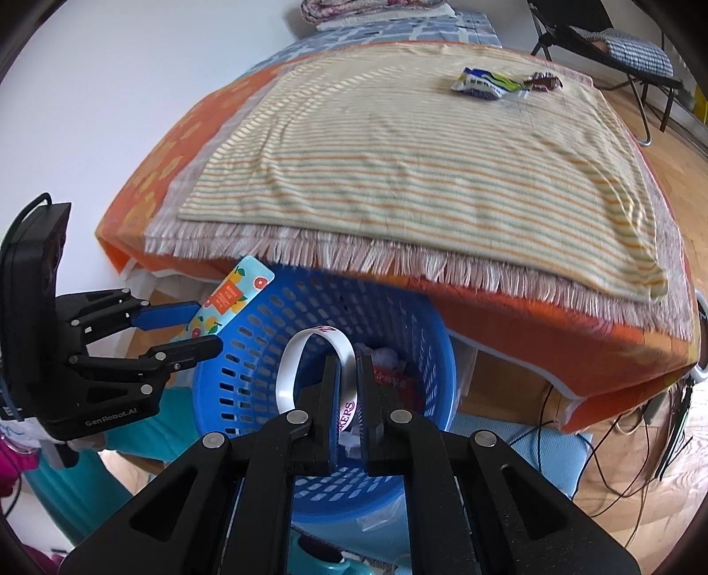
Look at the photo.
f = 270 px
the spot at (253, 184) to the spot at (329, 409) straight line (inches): 9.9
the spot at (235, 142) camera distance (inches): 12.3
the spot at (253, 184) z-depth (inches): 10.1
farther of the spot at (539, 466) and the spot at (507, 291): spot at (539, 466)
